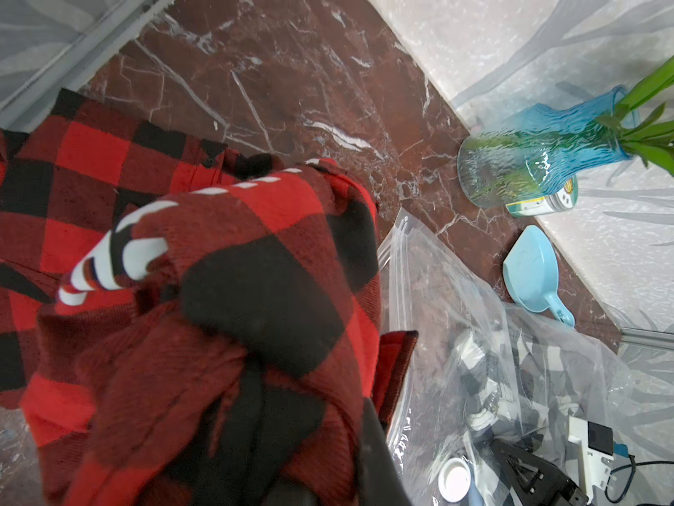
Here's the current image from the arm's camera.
Query: Depth of pixel (316, 490) from the viewer?
(A) 6.1 cm (B) 2.0 cm (C) 3.5 cm (D) 1.2 cm
Result: (A) 6.1 cm
Query: How far into the scene is pixel (599, 98), counting from the camera?
(A) 59.1 cm (B) 34.1 cm
Result: (B) 34.1 cm
Query: From where the camera stands, is pixel (528, 399) or pixel (14, 289) closer?
(A) pixel (528, 399) (B) pixel (14, 289)
Result: (B) pixel (14, 289)
Query: Can you tell me which is farther away, pixel (570, 244) or pixel (469, 398)?
(A) pixel (469, 398) (B) pixel (570, 244)
Result: (B) pixel (570, 244)
Query: For this image, determine the depth of pixel (508, 189).
(A) 42.8 cm (B) 22.1 cm
Result: (A) 42.8 cm
Query: How far apart, point to point, are pixel (469, 398) and pixel (14, 289)?
(A) 190.0 cm (B) 123.8 cm (C) 52.6 cm (D) 80.7 cm
Result: (C) 52.6 cm
